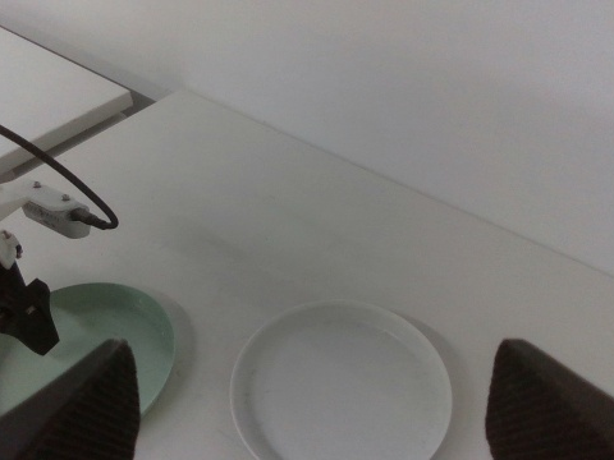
Which object lies further away from the lens, pixel column 70, row 96 or pixel column 509, row 226? Answer in a sentence. Pixel column 70, row 96 is further away.
I need to know which is nearer the camera, pixel column 60, row 91 or pixel column 310, row 247. Tell me briefly. Pixel column 310, row 247, it seems.
Depth reading at pixel column 49, row 216? Measure in cm. Tell me briefly. 51.1cm, roughly.
